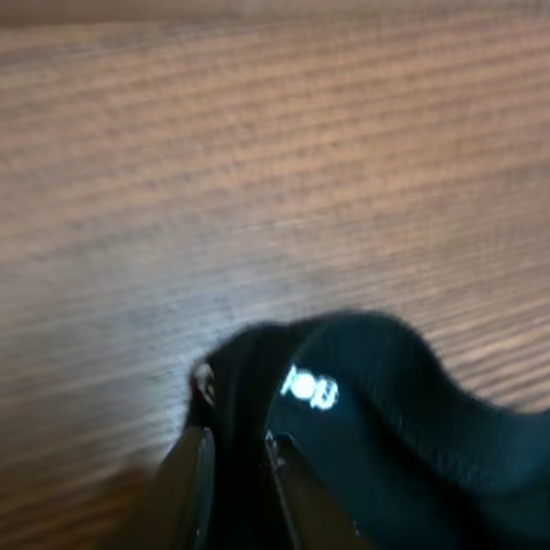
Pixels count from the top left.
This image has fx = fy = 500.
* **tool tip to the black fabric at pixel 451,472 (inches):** 3
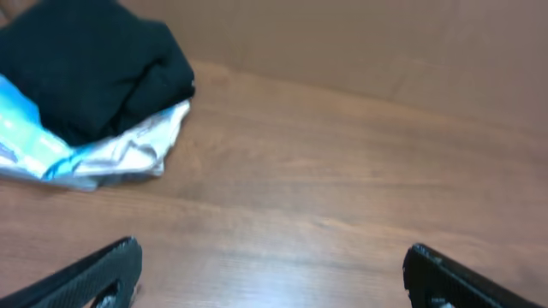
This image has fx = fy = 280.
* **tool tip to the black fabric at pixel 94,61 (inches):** 15
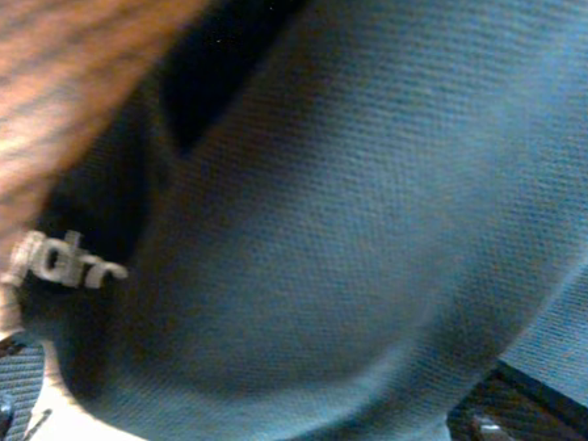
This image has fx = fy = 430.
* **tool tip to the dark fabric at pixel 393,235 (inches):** 2
